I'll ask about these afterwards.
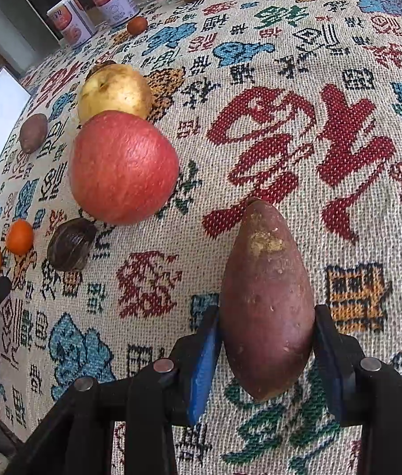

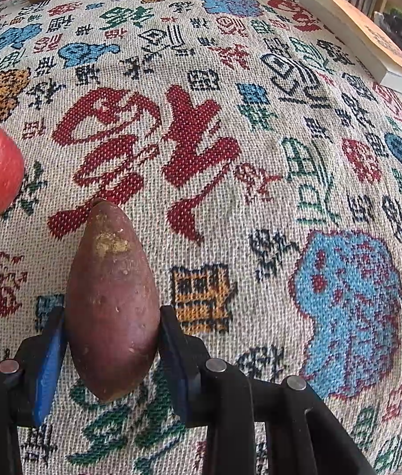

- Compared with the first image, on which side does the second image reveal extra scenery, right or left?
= right
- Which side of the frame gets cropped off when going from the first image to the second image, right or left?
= left
